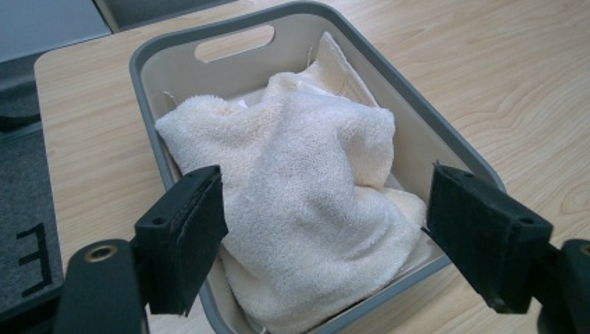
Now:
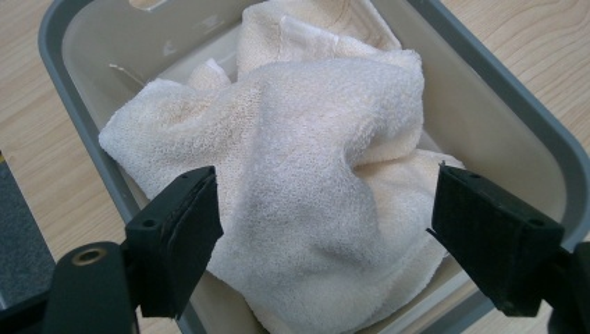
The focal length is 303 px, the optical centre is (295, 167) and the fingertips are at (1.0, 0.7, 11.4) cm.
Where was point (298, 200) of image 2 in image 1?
[302, 158]
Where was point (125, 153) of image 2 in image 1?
[179, 129]
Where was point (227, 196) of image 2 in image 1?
[244, 172]
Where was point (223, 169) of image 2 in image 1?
[245, 153]
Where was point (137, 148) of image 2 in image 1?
[189, 125]
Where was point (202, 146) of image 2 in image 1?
[236, 130]
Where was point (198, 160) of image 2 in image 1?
[230, 141]
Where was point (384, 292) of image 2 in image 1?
[353, 270]
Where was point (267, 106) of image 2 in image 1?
[288, 109]
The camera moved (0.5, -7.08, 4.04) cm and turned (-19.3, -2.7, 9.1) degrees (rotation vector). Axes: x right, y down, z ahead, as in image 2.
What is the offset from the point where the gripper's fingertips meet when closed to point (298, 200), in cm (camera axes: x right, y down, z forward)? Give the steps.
Same point in image 1: (302, 158)
Lens distortion: small
Corrected for the turn = (302, 158) rotated by (19.3, 2.7, -9.1) degrees = (307, 49)
Shift in y = 49 - 200 = -151 px
Pixels from centre = 49 - 167 = -118 px
Depth = (focal length * move down - pixels from centre * move ahead) / shift = (303 * (-7.08) - (-118) * 4.04) / (-151) = (-2145.24 - (-476.72)) / (-151) = -1668.52 / (-151) = 11.0 cm
Right of the camera = (x - centre x) * depth / focal length = (298 - 295) * 11.0 / 303 = 0.1 cm
Down from the camera = (y - centre y) * depth / focal length = (200 - 167) * 11.0 / 303 = 1.2 cm
From the fingertips = (right, down, depth) - fingertips = (0.1, 1.2, 11.0) - (1.0, 0.7, 11.4) = (-0.9, 0.5, -0.4) cm
Would closing now pinch that exact spot? yes
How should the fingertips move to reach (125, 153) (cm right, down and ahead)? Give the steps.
Same point in image 1: (179, 129)
Lens distortion: small
Corrected for the turn = (179, 129) rotated by (19.3, 2.7, -9.1) degrees = (172, 39)
Shift in y = 39 - 153 = -114 px
Pixels from centre = 39 - 167 = -128 px
Depth = (focal length * move down - pixels from centre * move ahead) / shift = (303 * (-7.08) - (-128) * 4.04) / (-114) = (-2145.24 - (-517.12)) / (-114) = -1628.12 / (-114) = 14.3 cm
Right of the camera = (x - centre x) * depth / focal length = (125 - 295) * 14.3 / 303 = -8.0 cm
Down from the camera = (y - centre y) * depth / focal length = (153 - 167) * 14.3 / 303 = -0.7 cm
From the fingertips = (right, down, depth) - fingertips = (-8.0, -0.7, 14.3) - (1.0, 0.7, 11.4) = (-9.0, -1.4, 2.9) cm
Would closing now pinch that exact spot? no
